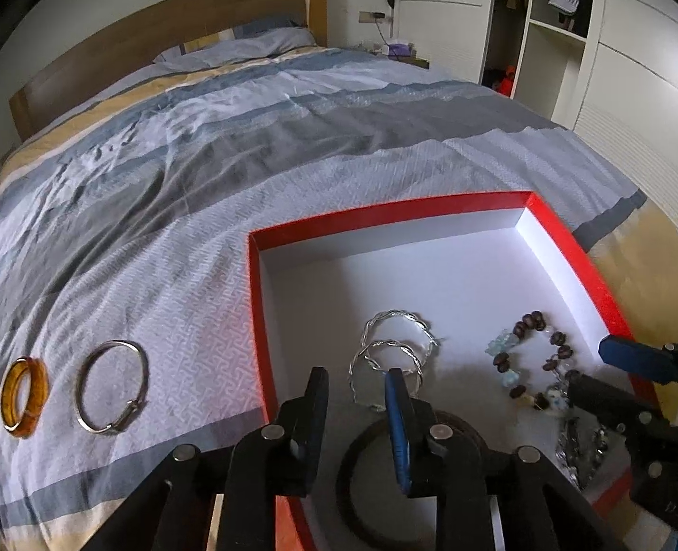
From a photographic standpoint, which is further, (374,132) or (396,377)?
(374,132)

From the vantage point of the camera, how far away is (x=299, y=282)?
0.180 metres

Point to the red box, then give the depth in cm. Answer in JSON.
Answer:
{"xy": [587, 282], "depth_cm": 14.3}

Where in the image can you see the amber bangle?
(23,396)

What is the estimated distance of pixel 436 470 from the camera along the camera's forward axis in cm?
6.1

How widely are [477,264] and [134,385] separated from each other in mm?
241

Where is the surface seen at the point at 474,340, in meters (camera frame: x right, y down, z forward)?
(0.078, 0.037, 0.154)

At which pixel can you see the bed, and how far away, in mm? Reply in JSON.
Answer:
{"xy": [160, 168], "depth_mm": 315}

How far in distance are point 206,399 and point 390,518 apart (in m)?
0.113

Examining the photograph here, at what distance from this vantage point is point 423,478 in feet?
0.195

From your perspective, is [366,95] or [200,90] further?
[200,90]

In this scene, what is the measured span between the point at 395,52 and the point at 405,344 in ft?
5.915

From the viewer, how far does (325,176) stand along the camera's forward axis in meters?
0.250

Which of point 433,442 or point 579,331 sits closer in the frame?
point 433,442

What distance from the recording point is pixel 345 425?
0.128 meters

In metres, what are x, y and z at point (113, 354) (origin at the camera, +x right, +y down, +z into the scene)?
(-0.158, 0.050, 0.153)

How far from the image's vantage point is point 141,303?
7.07 inches

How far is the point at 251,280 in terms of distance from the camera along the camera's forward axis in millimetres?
141

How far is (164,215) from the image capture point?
0.240m

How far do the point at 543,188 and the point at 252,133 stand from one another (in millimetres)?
351
